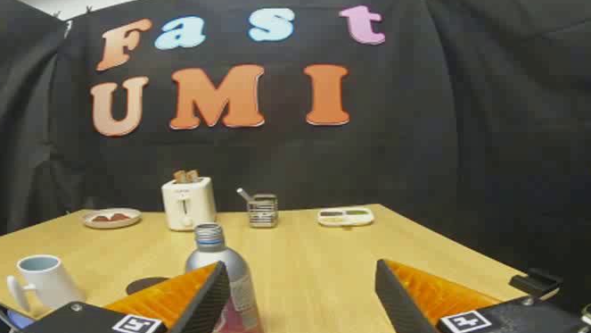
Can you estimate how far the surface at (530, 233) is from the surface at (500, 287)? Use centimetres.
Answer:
56.2
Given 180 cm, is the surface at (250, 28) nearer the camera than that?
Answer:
Yes
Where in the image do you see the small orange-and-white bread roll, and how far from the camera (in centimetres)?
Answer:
Not in this picture
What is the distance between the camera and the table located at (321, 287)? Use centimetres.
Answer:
43.0
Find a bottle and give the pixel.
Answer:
(239, 292)
